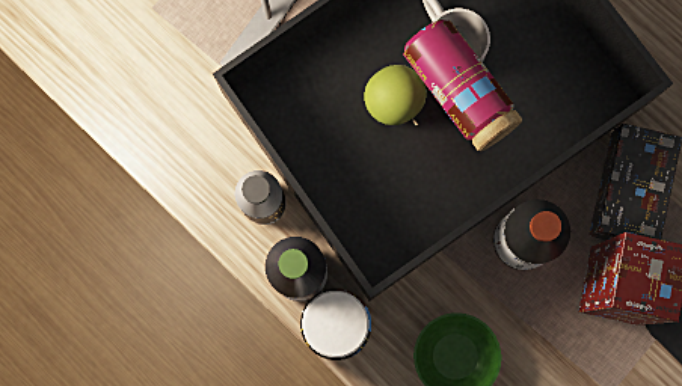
Operator: What's the camera depth reading for the bowl at (457,356)? Reply in plain English.
Robot: The camera sees the bowl at (457,356) at a depth of 5.2 feet.
Operator: Say which is nearer to the lens: the surface at (64,150) or the bottle at (260,196). Reply in plain English.
Robot: Weighing the surface at (64,150) against the bottle at (260,196) for camera distance, the nearer is the bottle at (260,196).
Operator: Judging from the image, how far is the surface at (64,150) from the surface at (362,374)? Reply in plain English.
Robot: The surface at (362,374) lies at a distance from the surface at (64,150) of about 3.4 feet.
Operator: Say the depth of the surface at (334,39). Reply in plain English.
Robot: The z-distance from the camera to the surface at (334,39) is 5.3 feet.
Operator: Is distance camera to the surface at (637,73) smaller than 10 feet? Yes or no?
Robot: Yes.
